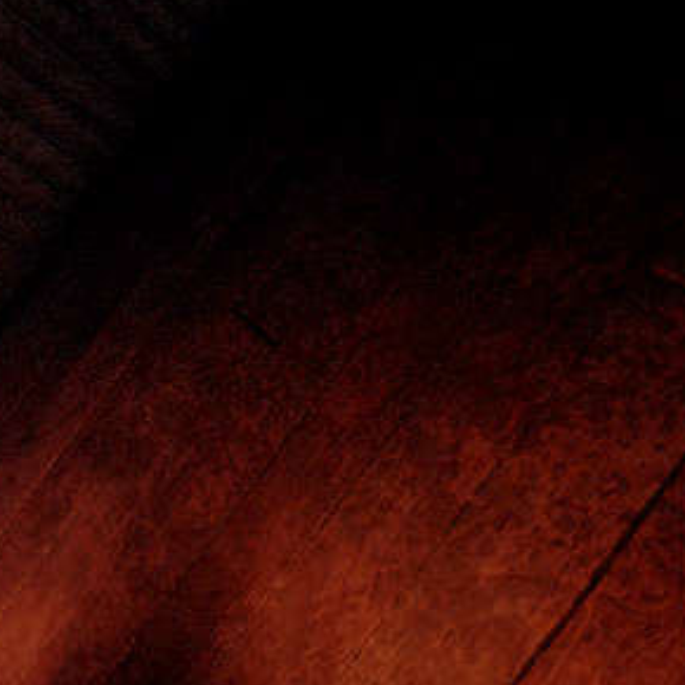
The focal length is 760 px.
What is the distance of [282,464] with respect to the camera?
5.98ft

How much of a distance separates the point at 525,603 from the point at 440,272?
74 centimetres

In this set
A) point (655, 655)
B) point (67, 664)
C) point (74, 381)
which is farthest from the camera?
point (74, 381)

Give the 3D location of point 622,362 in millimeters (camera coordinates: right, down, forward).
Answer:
(492, 27, 1449)

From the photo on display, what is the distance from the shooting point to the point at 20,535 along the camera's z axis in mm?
2340

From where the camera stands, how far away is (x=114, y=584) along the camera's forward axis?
198 cm

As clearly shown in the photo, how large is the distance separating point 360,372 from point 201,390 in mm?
542

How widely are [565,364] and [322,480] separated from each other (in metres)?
0.58

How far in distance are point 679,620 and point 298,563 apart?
2.42 ft

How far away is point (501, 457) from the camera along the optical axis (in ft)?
4.94

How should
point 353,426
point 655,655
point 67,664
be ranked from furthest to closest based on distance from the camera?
point 67,664 → point 353,426 → point 655,655

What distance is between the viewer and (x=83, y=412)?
7.90ft

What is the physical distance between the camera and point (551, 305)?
1584 mm

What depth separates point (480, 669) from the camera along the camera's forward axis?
1.36 metres

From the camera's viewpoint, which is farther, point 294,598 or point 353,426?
point 353,426

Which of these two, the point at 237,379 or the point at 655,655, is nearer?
the point at 655,655

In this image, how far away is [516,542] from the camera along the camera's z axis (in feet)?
4.66

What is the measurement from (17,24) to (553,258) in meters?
2.31

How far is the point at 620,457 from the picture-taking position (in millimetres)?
1380

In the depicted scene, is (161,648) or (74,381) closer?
(161,648)

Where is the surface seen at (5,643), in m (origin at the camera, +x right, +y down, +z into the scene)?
(-0.97, 0.85, 2.14)

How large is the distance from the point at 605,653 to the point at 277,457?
0.82m

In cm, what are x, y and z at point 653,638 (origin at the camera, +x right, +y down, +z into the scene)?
(45, 43, 124)
